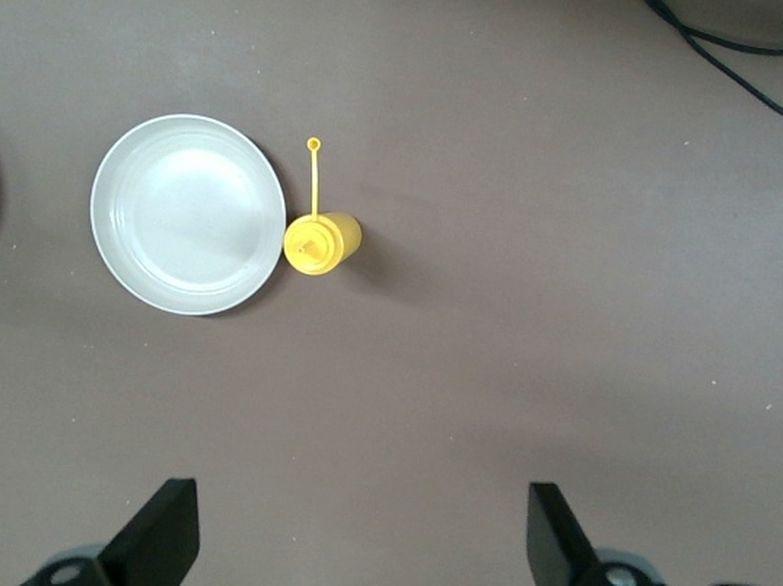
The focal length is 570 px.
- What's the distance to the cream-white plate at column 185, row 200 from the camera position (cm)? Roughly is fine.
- Approximately 58 centimetres
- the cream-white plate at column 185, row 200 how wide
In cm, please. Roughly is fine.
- Approximately 20 centimetres
